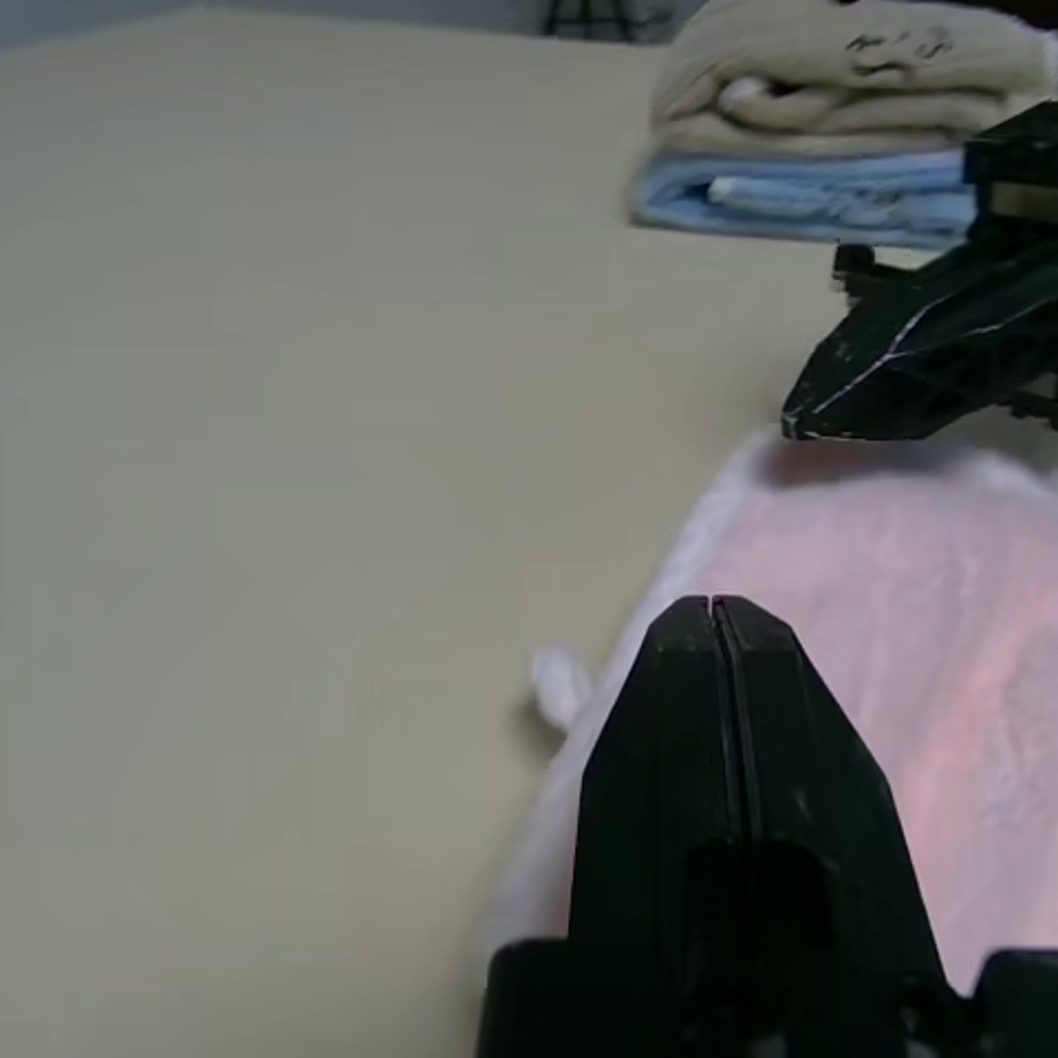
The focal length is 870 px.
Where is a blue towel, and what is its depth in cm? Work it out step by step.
Pixel: (900, 199)
Edge pixels: (803, 158), (803, 238)
Span in pixels = 238 − 158 = 80 px
Real span ≈ 3.6 cm
Depth = focal length × real span ÷ span in pixels = 870 × 3.6 ÷ 80 = 39.1 cm
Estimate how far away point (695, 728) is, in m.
0.09
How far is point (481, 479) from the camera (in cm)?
28.1
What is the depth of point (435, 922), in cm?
16.9
